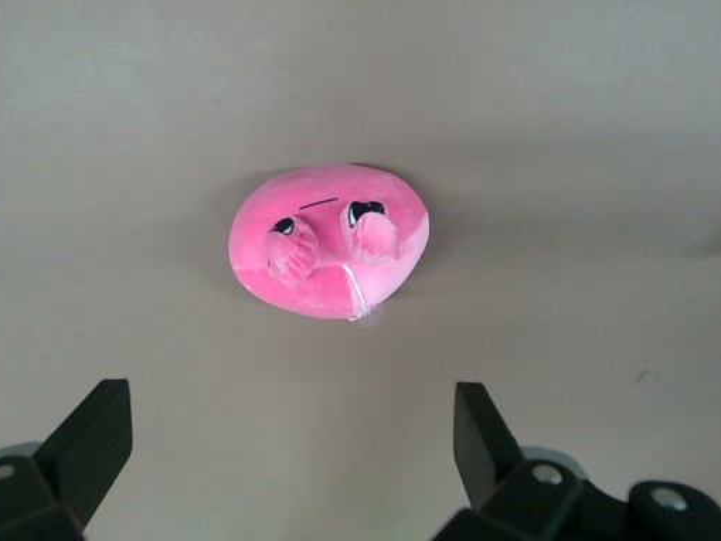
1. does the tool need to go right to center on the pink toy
Yes
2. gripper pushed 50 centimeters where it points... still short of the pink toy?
No
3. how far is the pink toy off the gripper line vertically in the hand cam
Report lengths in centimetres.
Up by 1.0 centimeters
